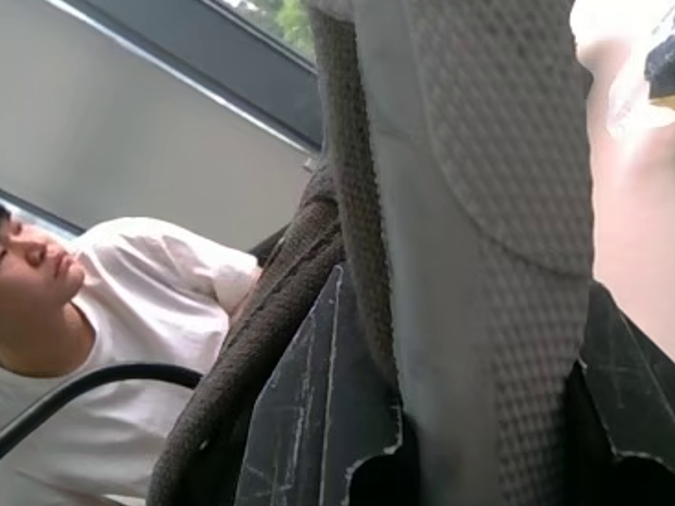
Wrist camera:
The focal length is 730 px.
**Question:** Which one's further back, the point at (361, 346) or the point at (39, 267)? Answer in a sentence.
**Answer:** The point at (39, 267) is the more distant one.

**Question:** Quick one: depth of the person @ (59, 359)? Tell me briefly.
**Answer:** Roughly 1.029 meters.

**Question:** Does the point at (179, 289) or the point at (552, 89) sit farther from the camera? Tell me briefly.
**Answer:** the point at (179, 289)

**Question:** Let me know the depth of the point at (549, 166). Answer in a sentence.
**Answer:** Its depth is about 0.062 meters.

